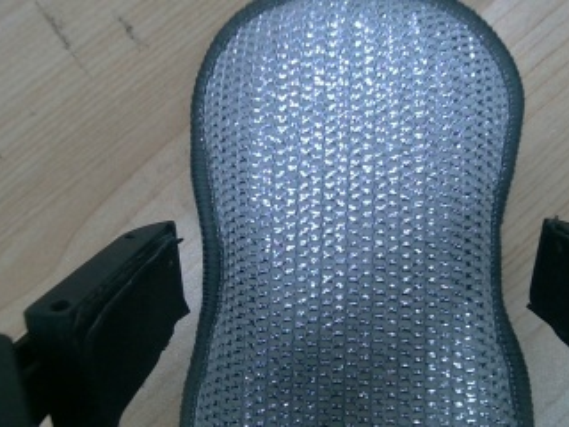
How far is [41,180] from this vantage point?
0.479 ft

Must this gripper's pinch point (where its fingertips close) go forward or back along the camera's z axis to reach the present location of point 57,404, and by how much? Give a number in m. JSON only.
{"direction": "back", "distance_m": 0.051}

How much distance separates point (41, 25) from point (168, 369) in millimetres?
132

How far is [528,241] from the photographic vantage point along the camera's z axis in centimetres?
11.8

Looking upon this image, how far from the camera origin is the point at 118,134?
0.470 feet

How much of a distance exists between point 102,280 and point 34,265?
0.097 meters

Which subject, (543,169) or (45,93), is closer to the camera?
(543,169)

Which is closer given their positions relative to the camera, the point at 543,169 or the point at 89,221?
the point at 543,169

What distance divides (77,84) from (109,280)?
0.354ft

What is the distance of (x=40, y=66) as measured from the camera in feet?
0.486

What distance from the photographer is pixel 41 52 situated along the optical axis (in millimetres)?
149

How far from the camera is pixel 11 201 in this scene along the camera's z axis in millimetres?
146

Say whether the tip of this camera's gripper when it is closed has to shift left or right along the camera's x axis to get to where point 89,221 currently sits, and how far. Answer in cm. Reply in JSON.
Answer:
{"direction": "left", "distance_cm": 8.8}

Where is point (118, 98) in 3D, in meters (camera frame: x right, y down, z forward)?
(-0.060, -0.041, 0.144)

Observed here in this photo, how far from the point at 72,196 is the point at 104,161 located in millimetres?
17

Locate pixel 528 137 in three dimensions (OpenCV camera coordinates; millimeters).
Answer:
(81, -25, 122)

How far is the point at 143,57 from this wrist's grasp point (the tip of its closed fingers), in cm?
9.9

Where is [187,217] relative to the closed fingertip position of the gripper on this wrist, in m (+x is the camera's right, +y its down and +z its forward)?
(-0.051, -0.006, 0.022)

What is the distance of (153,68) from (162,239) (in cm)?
8.5

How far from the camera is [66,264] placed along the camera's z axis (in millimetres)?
143

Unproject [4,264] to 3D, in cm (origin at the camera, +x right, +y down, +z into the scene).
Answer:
(-9.9, 1.8, 14.5)

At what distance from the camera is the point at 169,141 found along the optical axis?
0.139 meters

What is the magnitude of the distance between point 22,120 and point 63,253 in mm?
51

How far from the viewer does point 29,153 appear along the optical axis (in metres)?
0.147
